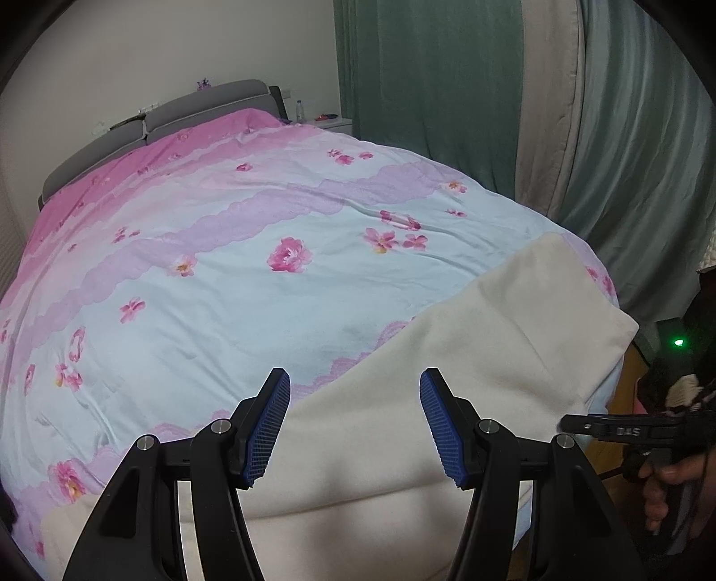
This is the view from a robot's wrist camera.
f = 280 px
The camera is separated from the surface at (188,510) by 6.1 inches.
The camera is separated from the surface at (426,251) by 15.3 inches.
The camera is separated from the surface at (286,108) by 67.9 inches.
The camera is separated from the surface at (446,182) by 21.3 inches.
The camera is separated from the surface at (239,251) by 15.4 inches.
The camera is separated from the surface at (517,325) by 11.6 inches.
